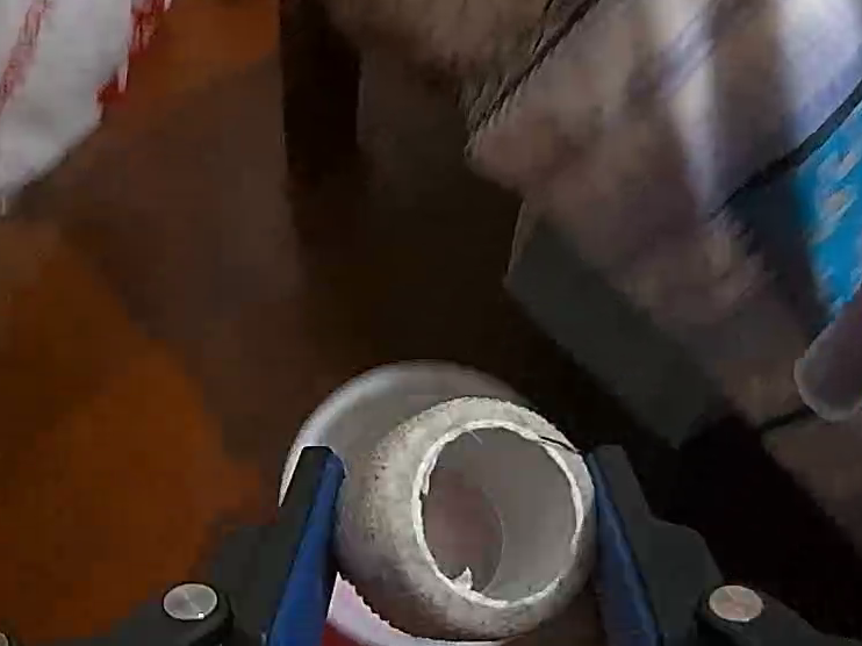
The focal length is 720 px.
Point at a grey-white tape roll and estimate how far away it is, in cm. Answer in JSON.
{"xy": [466, 517], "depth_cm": 11.8}
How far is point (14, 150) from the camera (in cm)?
63.2
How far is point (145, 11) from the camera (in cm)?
74.1
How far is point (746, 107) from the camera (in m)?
0.28
